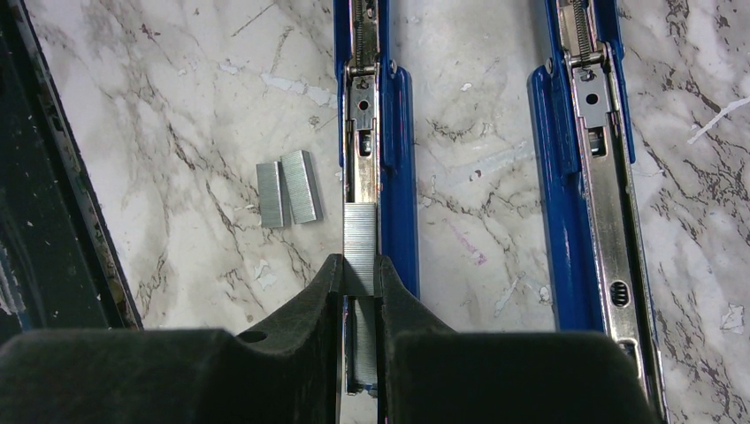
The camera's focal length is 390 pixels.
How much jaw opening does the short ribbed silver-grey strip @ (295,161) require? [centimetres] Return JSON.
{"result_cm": 1.4}
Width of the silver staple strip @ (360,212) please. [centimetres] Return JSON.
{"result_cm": 1.2}
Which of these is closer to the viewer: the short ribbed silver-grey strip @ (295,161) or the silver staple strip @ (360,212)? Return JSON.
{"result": "silver staple strip"}
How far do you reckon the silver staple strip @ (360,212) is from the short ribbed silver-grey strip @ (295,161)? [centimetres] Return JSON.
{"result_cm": 5.6}
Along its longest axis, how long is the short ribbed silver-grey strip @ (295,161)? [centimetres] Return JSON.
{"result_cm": 3.5}
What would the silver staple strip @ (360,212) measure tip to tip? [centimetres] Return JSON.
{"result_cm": 3.6}
